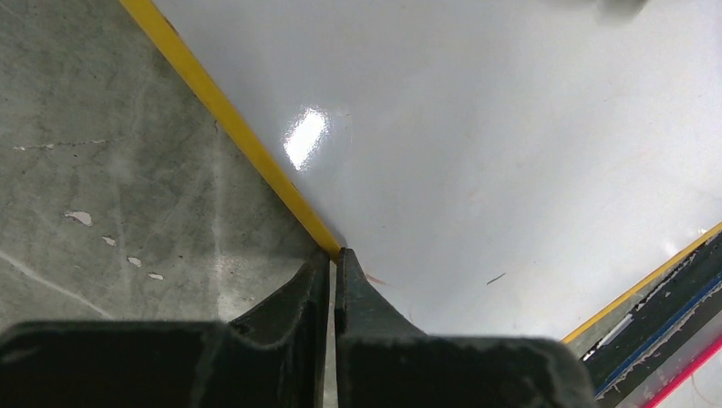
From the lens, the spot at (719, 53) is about 0.182 m away.
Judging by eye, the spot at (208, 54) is 0.104 m from the camera.
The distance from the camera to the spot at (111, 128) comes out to 0.104 m.
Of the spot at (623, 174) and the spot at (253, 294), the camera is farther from the spot at (623, 174).
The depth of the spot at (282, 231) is 0.140 m.
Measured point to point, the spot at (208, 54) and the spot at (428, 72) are 0.069 m apart.
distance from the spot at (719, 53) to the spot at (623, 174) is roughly 0.064 m
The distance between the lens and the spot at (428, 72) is 0.131 m.
